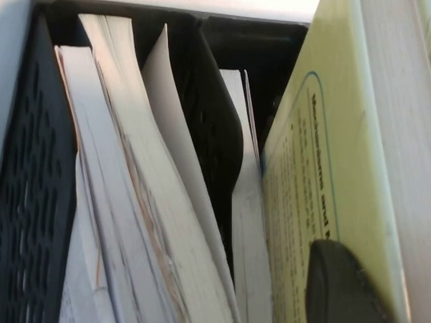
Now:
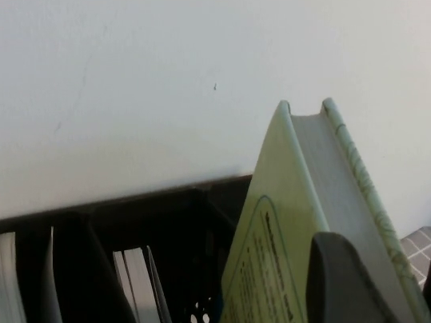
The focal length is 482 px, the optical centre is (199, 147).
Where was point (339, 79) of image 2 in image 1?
out of view
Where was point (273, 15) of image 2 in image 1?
out of view
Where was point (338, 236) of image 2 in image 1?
on the gripper
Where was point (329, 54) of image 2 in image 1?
out of view
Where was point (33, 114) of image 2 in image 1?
out of view
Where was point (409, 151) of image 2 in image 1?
out of view
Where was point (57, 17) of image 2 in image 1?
out of view
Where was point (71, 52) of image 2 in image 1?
out of view
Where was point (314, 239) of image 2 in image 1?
on the gripper
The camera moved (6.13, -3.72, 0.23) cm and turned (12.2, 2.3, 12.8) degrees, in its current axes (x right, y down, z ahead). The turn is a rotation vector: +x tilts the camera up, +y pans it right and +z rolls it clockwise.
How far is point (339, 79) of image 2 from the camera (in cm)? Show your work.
Same point in image 1: out of view, so can't triangulate
Depth ~ 40.2 cm
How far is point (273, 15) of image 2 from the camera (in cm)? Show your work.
Same point in image 1: out of view, so can't triangulate
Depth ~ 32.8 cm
